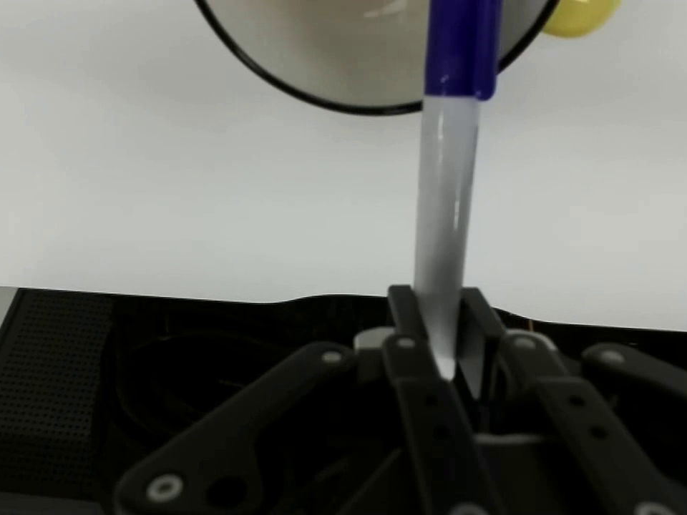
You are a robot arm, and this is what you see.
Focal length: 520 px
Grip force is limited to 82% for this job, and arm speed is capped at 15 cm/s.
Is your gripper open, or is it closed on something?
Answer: Closed on something
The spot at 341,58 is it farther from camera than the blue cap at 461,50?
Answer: Yes.
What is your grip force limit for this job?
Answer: 82%
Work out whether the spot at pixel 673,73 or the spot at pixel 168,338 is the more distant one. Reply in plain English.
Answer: Checking the spot at pixel 673,73 against the spot at pixel 168,338, the farther from the camera turns out to be the spot at pixel 168,338.
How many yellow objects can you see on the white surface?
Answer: One
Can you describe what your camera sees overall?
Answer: A dark gripper holds a pen-like object with a translucent white body and a blue-purple end over a white surface. Beyond it is a pale round container with a dark rim, and a bit of something yellow shows beside it. Below the white surface the area is mostly black, with a dark perforated panel at the left.
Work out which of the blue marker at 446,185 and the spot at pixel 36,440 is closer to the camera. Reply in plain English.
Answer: Of the blue marker at 446,185 and the spot at pixel 36,440, the lower depth value goes to the blue marker at 446,185.
